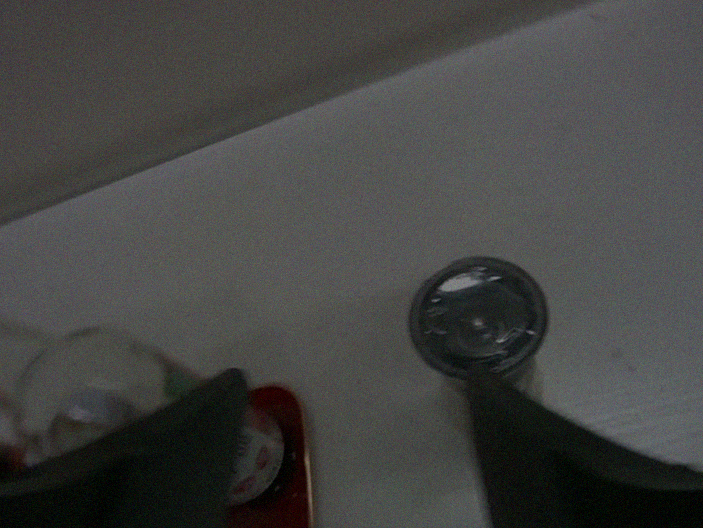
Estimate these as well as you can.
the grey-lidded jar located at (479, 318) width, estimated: 6.1 centimetres
